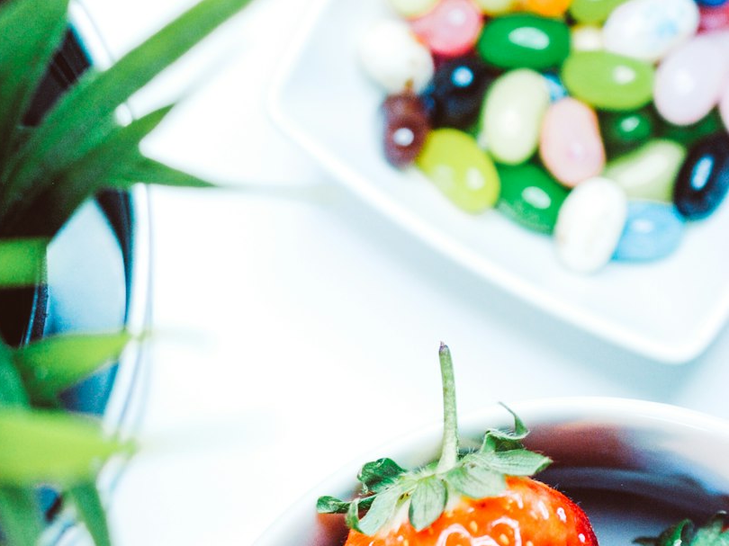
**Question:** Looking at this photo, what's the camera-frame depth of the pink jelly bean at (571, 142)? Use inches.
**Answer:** 12.5

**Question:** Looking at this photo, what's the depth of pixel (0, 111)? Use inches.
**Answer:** 8.9

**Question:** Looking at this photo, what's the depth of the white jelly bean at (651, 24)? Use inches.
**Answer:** 12.6

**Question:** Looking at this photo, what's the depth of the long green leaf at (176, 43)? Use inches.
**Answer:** 8.6

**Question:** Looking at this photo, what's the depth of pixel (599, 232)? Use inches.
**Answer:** 12.1

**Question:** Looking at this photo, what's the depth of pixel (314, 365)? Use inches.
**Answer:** 12.2

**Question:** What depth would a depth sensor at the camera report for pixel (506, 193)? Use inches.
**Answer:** 12.4

